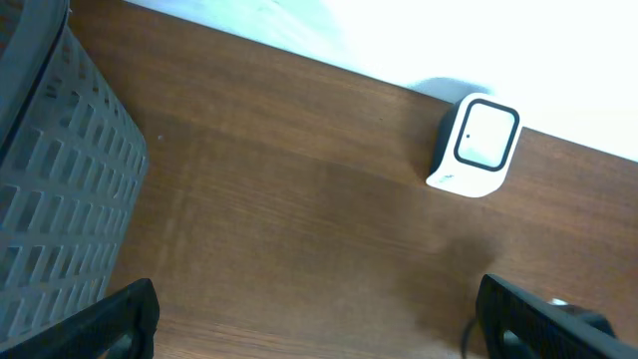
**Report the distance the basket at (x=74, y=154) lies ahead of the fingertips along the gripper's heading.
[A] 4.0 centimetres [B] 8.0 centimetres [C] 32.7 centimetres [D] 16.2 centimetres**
D

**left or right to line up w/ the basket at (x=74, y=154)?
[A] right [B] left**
B

